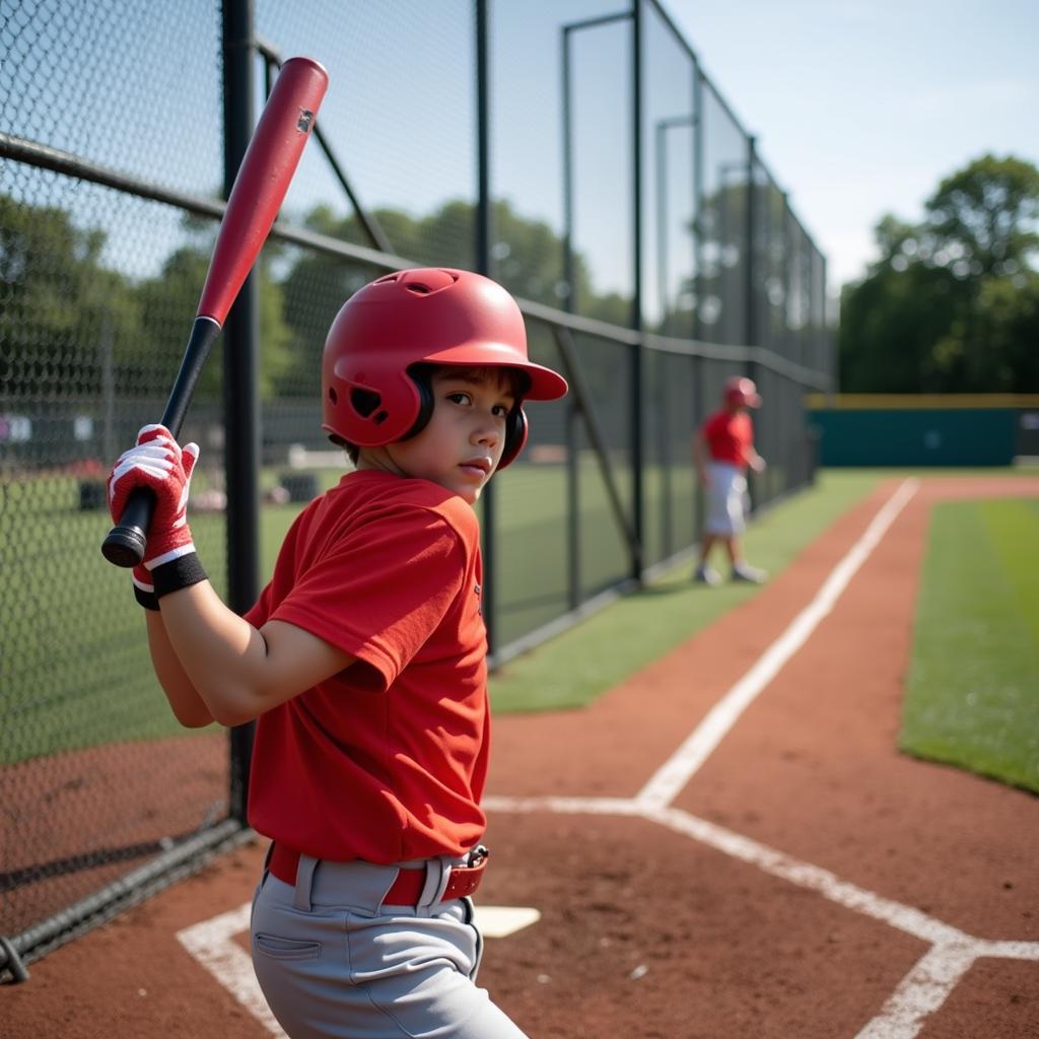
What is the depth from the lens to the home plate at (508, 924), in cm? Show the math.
Opposite edges: (475, 917), (540, 917)
True size across the line of sight ≈ 19.9 cm
Size in pixels = 540 - 475 = 65 px
Focal length ≈ 1060 px
Distance from the camera = focal length × true size / size in pixels = 1060 × 19.9 / 65 = 324.5 cm
